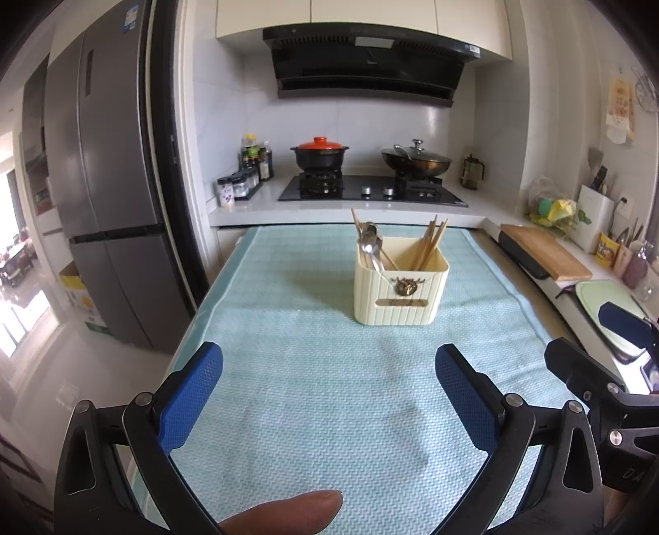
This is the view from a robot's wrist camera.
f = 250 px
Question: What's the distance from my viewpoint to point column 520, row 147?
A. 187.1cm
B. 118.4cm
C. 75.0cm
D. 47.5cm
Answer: C

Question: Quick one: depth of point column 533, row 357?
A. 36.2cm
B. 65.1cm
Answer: A

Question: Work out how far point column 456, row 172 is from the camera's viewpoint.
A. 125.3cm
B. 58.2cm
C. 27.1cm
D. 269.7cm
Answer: A

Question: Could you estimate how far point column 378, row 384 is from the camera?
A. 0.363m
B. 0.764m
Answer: A

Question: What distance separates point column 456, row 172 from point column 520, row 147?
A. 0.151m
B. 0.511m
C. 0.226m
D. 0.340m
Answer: B

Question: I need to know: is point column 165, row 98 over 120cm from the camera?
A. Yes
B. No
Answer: B

